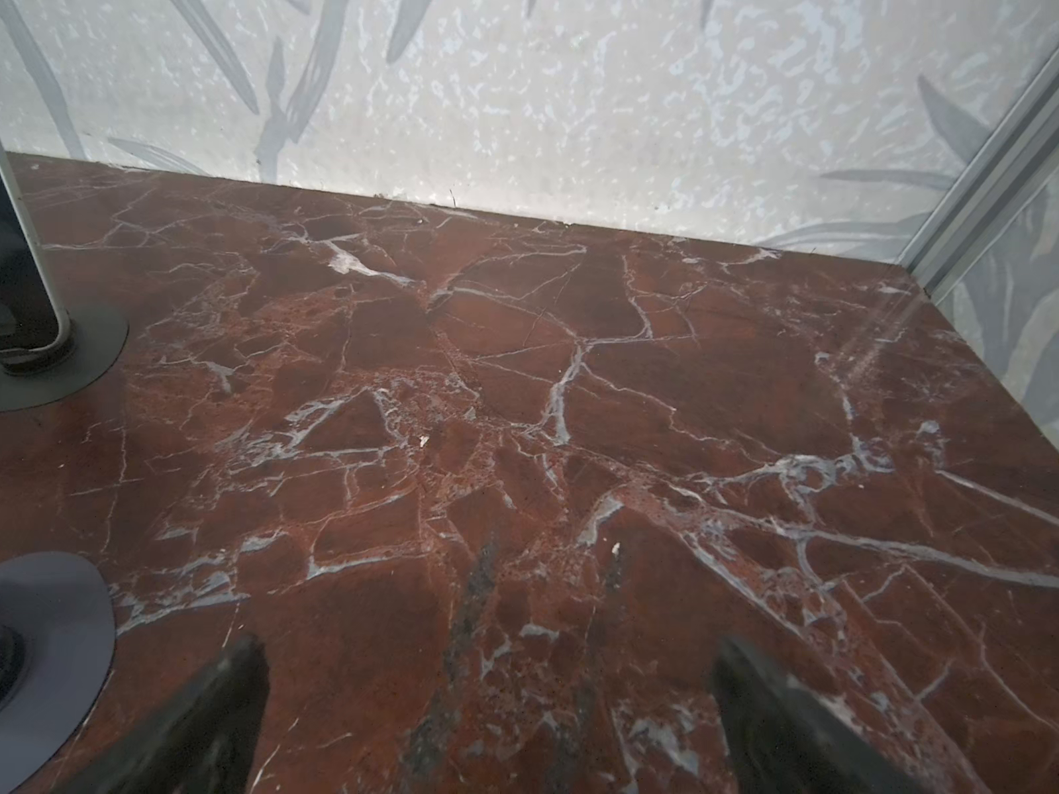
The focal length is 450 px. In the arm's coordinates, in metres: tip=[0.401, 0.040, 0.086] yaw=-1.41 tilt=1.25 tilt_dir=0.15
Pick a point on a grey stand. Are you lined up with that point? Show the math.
Grey stand: pixel (51, 602)
Spot straight below the gripper: (469, 736)
Gap right in the image ≈ -0.159 m
Gap up in the image ≈ 0.039 m
Image right, in the arm's axes = (cos(yaw), sin(yaw)) = (cos(-1.41), sin(-1.41)) = (0.160, -0.987)
Image up, in the arm's axes = (-sin(yaw), cos(yaw)) = (0.987, 0.160)
Move = gap right × image right + gap up × image up = -0.159 × (0.160, -0.987) + 0.039 × (0.987, 0.160) = (0.013, 0.163) m
Goal = tip + move = (0.401, 0.040) + (0.013, 0.163) = (0.414, 0.203) m
Length of the move = √(0.013² + 0.163²) = 0.164 m
Lined up (within 0.02 m)? 0.164 ≥ 0.02, so no
